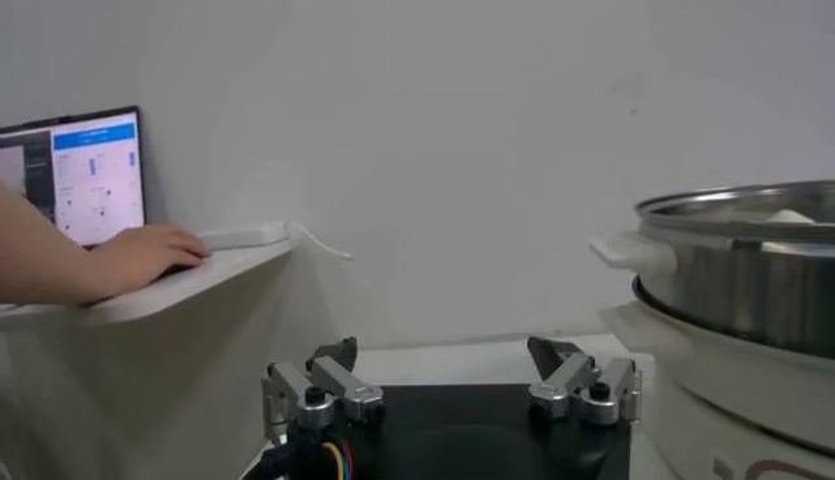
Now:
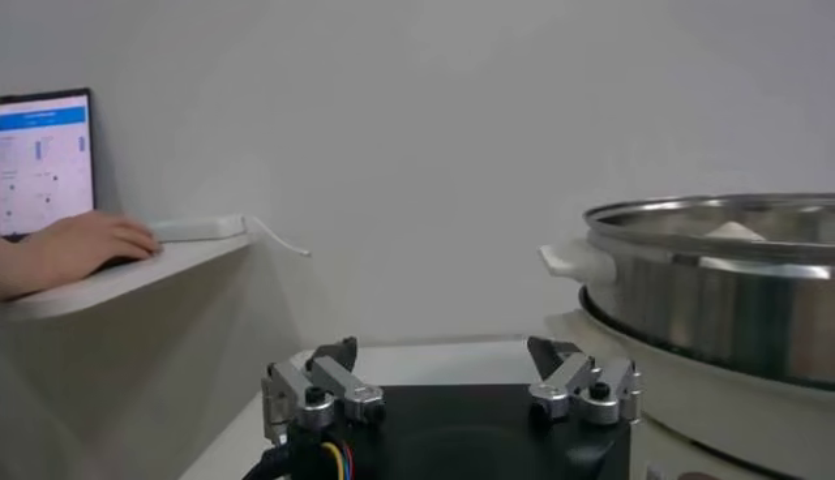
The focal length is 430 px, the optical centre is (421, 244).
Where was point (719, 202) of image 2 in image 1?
[774, 191]
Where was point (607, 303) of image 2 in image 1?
[665, 293]
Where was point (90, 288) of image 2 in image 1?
[155, 294]
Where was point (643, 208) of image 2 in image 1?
[690, 198]
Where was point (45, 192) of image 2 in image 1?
[99, 206]
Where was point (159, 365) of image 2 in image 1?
[207, 369]
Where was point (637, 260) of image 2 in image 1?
[697, 248]
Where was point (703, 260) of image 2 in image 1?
[765, 245]
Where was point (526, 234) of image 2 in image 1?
[564, 230]
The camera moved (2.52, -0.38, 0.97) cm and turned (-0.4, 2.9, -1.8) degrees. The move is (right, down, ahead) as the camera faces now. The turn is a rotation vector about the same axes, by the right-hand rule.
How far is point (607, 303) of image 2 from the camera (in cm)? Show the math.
In image 1: (665, 293)
Lens distortion: small
Corrected for the turn = (665, 293) rotated by (0.4, -2.9, 1.8) degrees = (635, 296)
Shift in x = 635 − 607 = 28 px
Pixels from centre = 635 − 421 = 214 px
Depth = (focal length × move right − pixels from centre × move ahead) ÷ shift = (430 × 2.52 − 214 × 0.97) ÷ 28 = (1083.6 − 207.58) ÷ 28 = 876.02 ÷ 28 = 31.3 cm
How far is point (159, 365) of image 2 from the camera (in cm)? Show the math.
In image 1: (207, 369)
Lens distortion: small
Corrected for the turn = (207, 369) rotated by (0.4, -2.9, 1.8) degrees = (176, 362)
Shift in x = 176 − 159 = 17 px
Pixels from centre = 176 − 421 = -245 px
Depth = (focal length × move right − pixels from centre × move ahead) ÷ shift = (430 × 2.52 − (-245) × 0.97) ÷ 17 = (1083.6 − (-237.65)) ÷ 17 = 1321.25 ÷ 17 = 77.7 cm
